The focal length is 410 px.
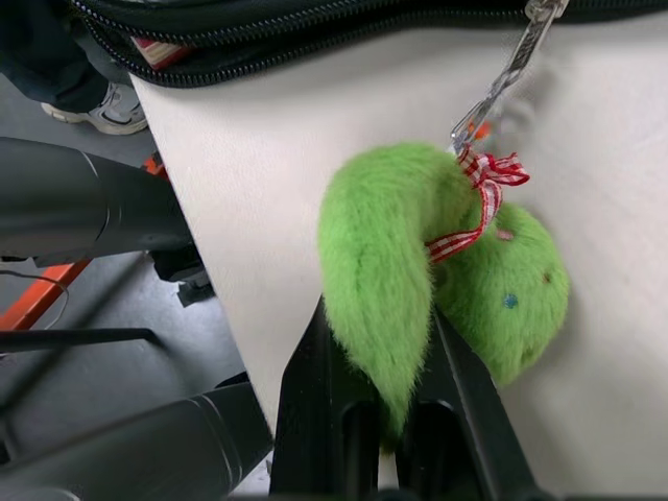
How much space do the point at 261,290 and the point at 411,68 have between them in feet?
0.259

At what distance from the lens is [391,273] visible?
0.064 m

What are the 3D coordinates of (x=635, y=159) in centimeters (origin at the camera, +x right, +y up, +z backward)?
(8.3, 2.4, -10.9)

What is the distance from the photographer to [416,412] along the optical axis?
61mm

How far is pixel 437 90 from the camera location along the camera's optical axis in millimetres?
118

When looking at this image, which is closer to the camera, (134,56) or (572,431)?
(572,431)

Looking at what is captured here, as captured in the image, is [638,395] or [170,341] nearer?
[638,395]

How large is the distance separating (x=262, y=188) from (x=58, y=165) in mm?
283

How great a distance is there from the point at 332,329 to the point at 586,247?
0.075 meters

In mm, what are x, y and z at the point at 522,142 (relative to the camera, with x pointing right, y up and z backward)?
(52, 28, -108)

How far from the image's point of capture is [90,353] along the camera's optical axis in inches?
33.81

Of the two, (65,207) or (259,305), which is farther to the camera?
(65,207)

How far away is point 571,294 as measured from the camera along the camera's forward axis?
0.100 meters

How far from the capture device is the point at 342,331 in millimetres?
64

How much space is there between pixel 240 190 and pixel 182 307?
799 millimetres

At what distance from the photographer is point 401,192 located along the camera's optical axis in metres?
0.069

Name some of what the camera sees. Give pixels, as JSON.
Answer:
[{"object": "metal link", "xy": [500, 78]}]

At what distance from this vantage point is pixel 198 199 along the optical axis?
0.125 metres
